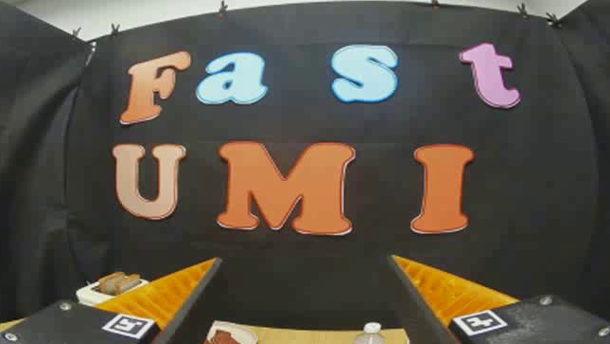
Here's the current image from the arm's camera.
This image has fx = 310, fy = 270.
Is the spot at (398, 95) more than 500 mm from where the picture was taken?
yes
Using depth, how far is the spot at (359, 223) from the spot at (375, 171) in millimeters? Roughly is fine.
152 mm
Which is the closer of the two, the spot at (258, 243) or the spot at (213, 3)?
the spot at (258, 243)
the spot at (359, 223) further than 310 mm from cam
yes
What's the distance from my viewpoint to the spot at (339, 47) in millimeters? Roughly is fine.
784 mm
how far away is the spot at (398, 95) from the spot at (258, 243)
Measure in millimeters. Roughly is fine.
569 mm
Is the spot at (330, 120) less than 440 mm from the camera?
no
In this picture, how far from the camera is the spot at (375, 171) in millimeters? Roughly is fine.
747 mm
